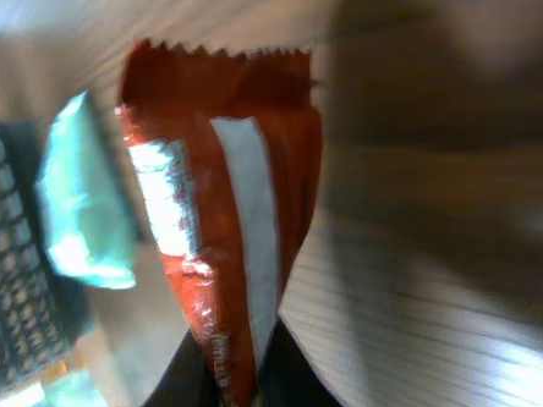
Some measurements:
What depth would a depth sensor at the camera report for the surface at x=340, y=375? [cm] -> 13.3
What depth would a depth sensor at the camera report for the surface at x=537, y=388? [cm] -> 8.5
What depth would a depth sensor at the camera report for the surface at x=520, y=378? [cm] -> 8.7
What depth would a depth sensor at the camera report for the surface at x=508, y=191? [cm] -> 7.8
